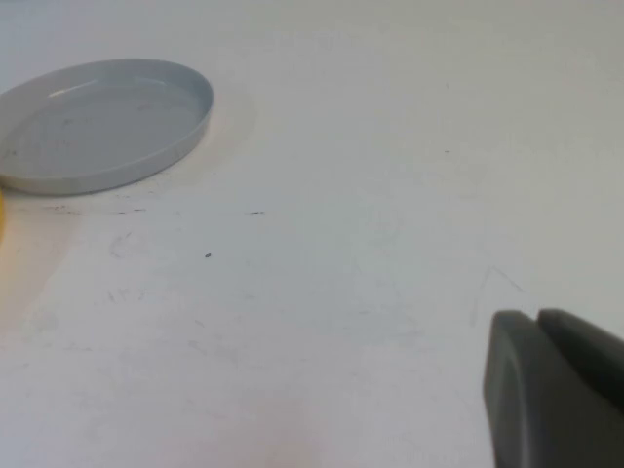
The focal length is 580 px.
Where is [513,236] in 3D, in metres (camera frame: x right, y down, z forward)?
(0.119, -0.002, 0.335)

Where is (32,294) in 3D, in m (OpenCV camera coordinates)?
(-0.142, 0.029, 0.310)

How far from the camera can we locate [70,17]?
59.6 centimetres

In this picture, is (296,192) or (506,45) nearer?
(296,192)

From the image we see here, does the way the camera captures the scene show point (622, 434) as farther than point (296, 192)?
No

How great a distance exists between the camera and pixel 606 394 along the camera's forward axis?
0.084 metres

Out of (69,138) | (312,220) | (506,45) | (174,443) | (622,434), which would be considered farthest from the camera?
(506,45)

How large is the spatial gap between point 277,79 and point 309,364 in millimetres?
287

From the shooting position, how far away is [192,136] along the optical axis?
39.9 cm

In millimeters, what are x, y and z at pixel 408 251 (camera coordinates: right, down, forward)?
(58, 6, 328)

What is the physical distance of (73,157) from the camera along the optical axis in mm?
403

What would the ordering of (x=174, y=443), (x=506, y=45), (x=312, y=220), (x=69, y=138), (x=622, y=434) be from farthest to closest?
(x=506, y=45) → (x=69, y=138) → (x=312, y=220) → (x=174, y=443) → (x=622, y=434)

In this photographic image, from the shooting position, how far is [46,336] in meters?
0.289

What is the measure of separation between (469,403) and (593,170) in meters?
0.202

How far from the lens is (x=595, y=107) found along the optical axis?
0.435 metres

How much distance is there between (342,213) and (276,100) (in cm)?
14.6

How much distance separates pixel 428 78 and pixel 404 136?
0.294ft

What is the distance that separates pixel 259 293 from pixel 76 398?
99 millimetres

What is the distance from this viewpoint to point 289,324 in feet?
0.956

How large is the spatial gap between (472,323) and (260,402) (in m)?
0.111

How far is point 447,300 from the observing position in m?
0.300

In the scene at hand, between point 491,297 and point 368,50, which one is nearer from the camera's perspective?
point 491,297

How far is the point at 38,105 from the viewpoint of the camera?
1.493 ft
